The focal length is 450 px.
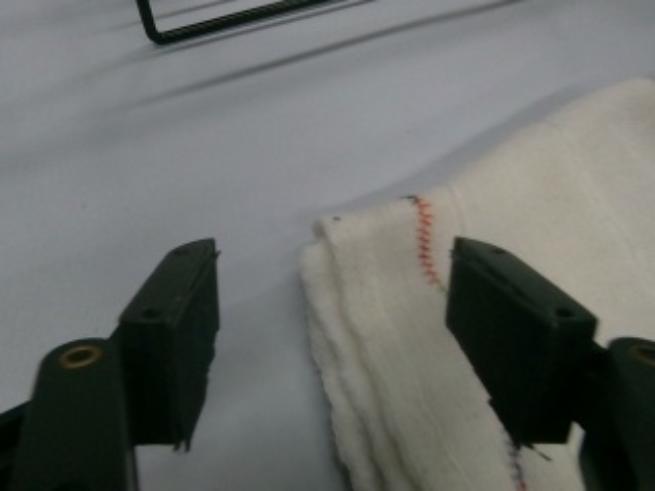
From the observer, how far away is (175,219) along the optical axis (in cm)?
14.1

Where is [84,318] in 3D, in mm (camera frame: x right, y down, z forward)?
(-71, 21, 124)

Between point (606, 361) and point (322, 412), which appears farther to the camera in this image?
point (322, 412)

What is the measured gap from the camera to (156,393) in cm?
6.8

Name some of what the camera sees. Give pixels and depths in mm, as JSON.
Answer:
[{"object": "folded white cloth", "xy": [586, 211], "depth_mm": 148}]

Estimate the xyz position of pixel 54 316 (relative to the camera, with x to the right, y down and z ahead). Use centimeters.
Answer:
(-8.0, 2.1, 12.3)

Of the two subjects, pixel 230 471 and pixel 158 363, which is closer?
pixel 158 363

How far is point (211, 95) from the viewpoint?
16.3 centimetres

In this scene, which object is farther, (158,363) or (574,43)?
(574,43)

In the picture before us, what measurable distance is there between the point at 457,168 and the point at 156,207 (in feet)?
0.354

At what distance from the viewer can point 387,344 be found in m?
0.123

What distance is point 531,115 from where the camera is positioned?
0.184m

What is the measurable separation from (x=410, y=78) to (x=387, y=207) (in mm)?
72

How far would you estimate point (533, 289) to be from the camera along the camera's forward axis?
0.079 m

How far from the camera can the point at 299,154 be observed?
15.9cm

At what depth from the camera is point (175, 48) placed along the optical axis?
0.168 m

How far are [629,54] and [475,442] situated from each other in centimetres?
18.7

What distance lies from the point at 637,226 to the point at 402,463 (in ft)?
0.345
